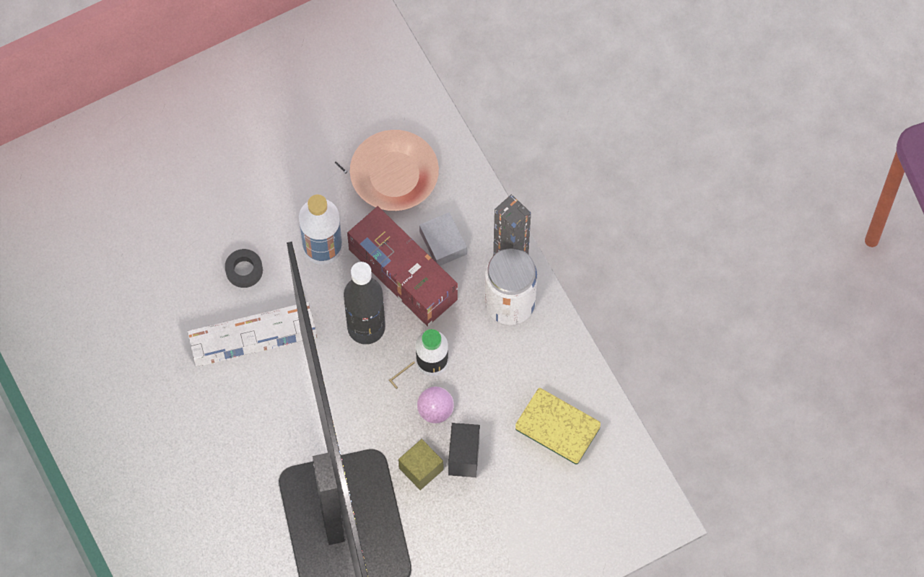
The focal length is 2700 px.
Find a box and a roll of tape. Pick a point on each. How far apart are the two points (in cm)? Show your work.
Box: pixel (511, 226), depth ≈ 410.0 cm
Roll of tape: pixel (242, 257), depth ≈ 427.3 cm
Difference across the image ≈ 42.5 cm
Depth difference = 427.3 − 410.0 = 17.3 cm
Straight-line distance = √(difference across the image² + depth difference²) = √(42.5² + 17.3²) = 45.9 cm
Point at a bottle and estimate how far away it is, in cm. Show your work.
Position in the image: (320, 230)
Edges: (301, 232), (340, 227)
Size in pixels = √((340 − 301)² + (232 − 227)²) = 39 px
Actual size ≈ 6.0 cm
Distance from the camera = focal length × actual size ÷ size in pixels = 2700 × 6.0 ÷ 39 = 415.4 cm
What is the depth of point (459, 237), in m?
4.270
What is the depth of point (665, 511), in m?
4.133
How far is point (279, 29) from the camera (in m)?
4.441
